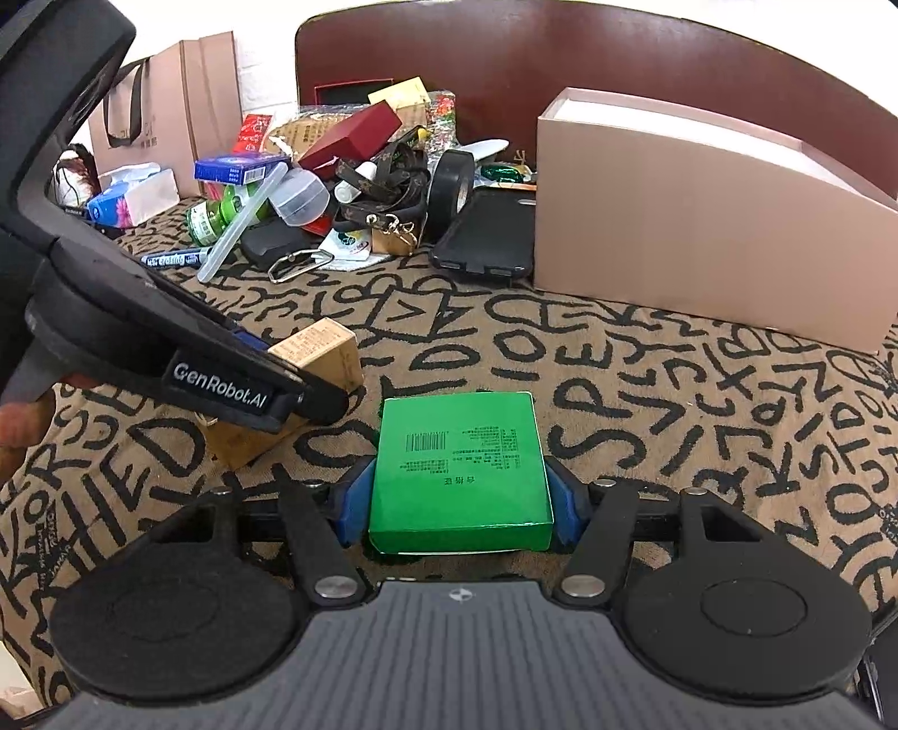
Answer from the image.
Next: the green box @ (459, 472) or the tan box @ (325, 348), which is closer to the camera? the green box
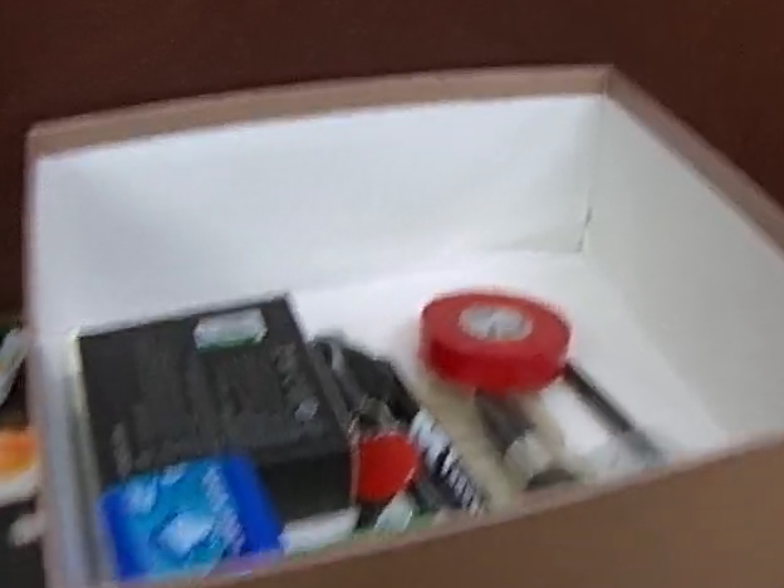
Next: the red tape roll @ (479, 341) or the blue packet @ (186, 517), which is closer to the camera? the blue packet
